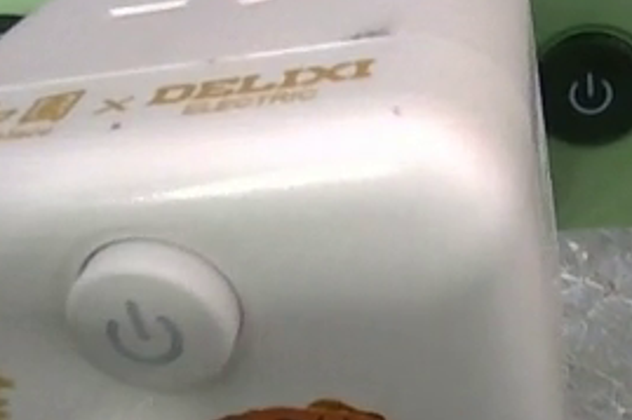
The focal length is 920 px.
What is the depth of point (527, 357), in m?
0.071
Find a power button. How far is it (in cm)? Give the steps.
Pixel: (597, 71)
Opposite edges: (596, 31), (596, 144)
Apparent size = 144 − 31 = 113 px
Actual size ≈ 1.6 cm
Depth = focal length × actual size / apparent size = 920 × 1.6 / 113 = 13.0 cm
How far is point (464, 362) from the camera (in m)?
0.070
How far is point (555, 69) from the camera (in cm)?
12.3
